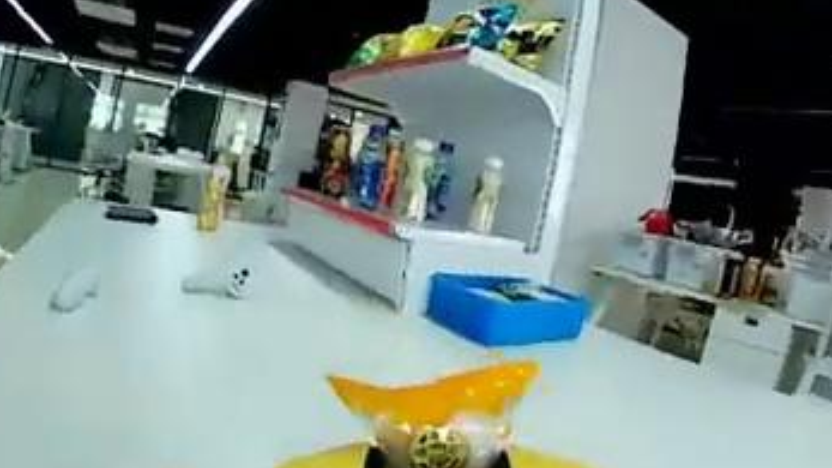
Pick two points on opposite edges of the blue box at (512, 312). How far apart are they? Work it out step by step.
Real size ≈ 31.6 cm
Endpoints: (425, 306), (585, 317)
Apparent size = √((585 − 425)² + (317 − 306)²) = 160 px
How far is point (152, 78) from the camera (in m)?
6.186
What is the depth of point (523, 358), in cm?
79.7
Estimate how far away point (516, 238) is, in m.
1.170
